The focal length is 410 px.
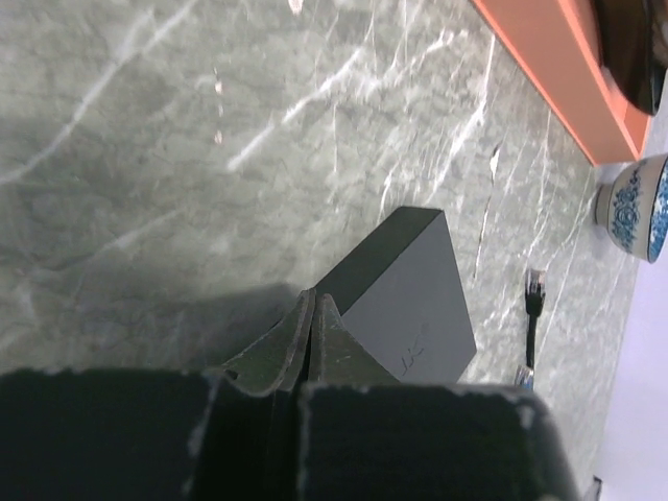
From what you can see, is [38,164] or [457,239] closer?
[38,164]

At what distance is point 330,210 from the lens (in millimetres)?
175

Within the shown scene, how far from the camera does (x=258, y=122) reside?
5.70 inches

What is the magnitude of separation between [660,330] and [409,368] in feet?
2.441

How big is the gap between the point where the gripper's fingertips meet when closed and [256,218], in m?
0.038

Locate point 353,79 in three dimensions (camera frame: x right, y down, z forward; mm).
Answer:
(9, -74, 173)

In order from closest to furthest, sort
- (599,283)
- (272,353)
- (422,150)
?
(272,353)
(422,150)
(599,283)

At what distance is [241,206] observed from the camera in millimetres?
145

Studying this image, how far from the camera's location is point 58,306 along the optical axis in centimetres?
11.1

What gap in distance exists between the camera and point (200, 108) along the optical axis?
0.130 meters

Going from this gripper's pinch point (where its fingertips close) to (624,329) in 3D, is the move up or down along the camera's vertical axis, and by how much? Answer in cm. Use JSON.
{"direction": "down", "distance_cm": 11.2}

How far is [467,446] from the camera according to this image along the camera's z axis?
1.21 inches

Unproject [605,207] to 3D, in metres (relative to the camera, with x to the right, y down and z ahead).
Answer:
(0.299, -0.050, 0.442)

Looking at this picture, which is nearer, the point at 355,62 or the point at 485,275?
the point at 355,62

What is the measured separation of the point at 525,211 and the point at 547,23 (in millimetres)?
135

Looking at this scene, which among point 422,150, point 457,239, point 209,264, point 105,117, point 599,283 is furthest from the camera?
point 599,283

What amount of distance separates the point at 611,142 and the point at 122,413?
44.3 cm

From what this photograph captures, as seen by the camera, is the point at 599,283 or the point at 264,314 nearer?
the point at 264,314

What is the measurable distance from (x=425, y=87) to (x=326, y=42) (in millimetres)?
69

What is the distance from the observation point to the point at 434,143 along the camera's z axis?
0.221 metres

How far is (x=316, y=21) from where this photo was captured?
0.155m

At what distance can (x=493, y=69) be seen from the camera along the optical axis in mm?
251

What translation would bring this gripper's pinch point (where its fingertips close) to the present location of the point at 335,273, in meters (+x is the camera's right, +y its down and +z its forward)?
(0.007, -0.009, 0.028)

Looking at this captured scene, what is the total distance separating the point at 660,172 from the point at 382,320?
38.4cm

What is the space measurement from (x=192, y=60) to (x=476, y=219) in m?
0.200

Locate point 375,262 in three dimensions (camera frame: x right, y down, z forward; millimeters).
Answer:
(18, 4, 175)

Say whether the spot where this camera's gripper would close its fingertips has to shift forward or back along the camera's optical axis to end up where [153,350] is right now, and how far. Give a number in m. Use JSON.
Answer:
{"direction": "back", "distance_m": 0.018}
